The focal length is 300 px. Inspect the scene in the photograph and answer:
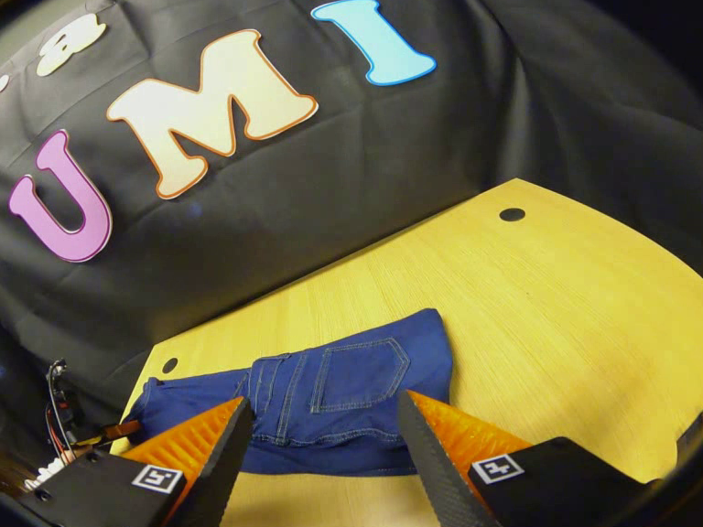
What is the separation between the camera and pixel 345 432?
286mm

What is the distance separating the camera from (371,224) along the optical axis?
2.074ft

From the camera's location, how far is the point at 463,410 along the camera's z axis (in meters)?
0.288

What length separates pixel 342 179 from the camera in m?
0.569

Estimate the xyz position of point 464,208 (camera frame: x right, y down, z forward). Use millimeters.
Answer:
(262, -145, 639)

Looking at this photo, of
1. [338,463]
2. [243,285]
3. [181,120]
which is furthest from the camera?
[243,285]

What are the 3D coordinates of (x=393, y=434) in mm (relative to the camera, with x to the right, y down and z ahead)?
(48, 196, 255)

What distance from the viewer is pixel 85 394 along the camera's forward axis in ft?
1.999

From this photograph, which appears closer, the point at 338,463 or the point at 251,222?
the point at 338,463

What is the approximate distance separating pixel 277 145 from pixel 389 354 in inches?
17.76

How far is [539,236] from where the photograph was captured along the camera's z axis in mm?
457

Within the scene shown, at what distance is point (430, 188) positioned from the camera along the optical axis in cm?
61.6

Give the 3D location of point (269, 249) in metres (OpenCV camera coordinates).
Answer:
(-0.172, -0.035, 0.608)

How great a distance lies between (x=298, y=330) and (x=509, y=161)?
670mm

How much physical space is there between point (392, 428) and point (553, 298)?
0.293 meters

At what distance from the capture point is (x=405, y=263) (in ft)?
1.855

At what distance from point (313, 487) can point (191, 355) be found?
0.459 m

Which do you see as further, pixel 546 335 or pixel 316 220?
pixel 316 220

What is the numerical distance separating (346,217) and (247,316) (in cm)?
33.5

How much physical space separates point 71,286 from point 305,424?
709mm

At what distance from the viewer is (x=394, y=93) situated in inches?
19.62

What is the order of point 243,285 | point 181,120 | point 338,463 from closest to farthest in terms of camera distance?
point 338,463
point 181,120
point 243,285

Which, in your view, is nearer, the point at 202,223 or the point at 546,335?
the point at 546,335
